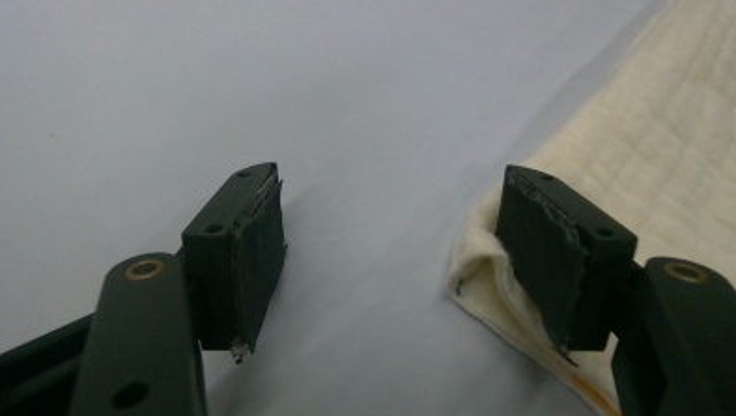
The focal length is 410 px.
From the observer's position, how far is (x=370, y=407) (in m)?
0.09

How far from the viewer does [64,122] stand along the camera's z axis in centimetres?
12.0

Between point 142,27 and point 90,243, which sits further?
point 142,27

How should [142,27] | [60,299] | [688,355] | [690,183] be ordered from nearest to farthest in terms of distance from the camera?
[688,355]
[60,299]
[690,183]
[142,27]

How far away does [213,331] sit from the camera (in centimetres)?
7.1

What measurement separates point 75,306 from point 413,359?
0.266ft

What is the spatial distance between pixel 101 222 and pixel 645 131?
0.527 ft

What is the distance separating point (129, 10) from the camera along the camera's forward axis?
0.471 feet

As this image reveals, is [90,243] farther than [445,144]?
No

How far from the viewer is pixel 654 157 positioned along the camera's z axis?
12.2 cm

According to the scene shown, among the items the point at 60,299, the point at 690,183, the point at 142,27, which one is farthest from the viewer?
the point at 142,27

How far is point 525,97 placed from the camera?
0.13 meters

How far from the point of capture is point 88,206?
108mm

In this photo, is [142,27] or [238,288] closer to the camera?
[238,288]

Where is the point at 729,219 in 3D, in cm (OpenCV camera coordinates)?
(10.2, 0.3, 11.5)

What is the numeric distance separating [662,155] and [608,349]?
71mm

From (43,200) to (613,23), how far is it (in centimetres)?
19.8

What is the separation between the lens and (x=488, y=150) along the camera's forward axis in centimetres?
12.3

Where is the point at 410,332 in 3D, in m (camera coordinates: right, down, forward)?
(0.010, 0.030, 0.097)

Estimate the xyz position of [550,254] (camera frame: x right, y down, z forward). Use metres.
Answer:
(0.035, 0.009, 0.077)

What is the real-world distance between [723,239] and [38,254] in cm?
18.1

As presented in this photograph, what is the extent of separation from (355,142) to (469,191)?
0.04 metres

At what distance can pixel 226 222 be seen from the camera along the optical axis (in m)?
0.07
